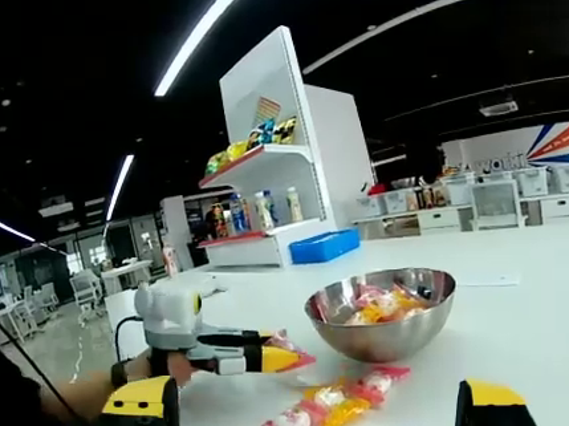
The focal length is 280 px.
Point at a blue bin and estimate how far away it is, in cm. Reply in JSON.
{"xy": [321, 248], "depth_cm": 108.3}
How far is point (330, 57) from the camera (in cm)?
274.3
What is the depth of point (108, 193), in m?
5.222
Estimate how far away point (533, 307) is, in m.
0.331
